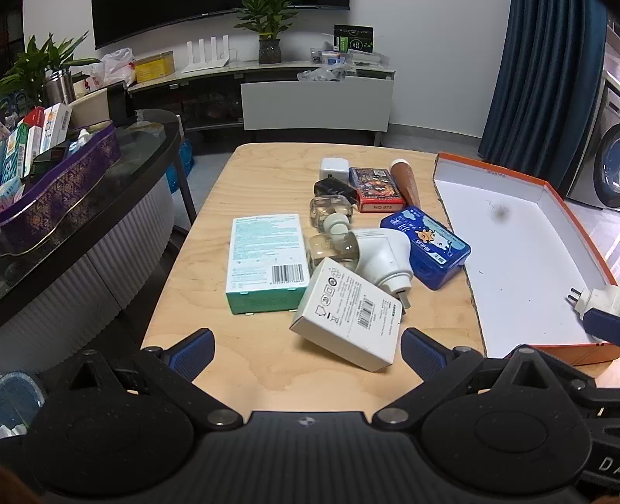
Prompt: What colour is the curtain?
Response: The curtain is dark blue.

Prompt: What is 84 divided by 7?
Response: It's 12

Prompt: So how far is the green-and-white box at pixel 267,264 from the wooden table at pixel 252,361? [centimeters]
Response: 8.2cm

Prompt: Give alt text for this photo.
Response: Two black robot grippers reach over a wooden table with boxes, small containers and a shallow white tray.

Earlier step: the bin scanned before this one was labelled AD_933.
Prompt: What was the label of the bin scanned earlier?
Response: The bin scanned earlier was labelled AD_933.

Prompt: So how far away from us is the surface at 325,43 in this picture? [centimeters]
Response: 118.5cm

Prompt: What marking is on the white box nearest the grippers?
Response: A barcode and printed black text

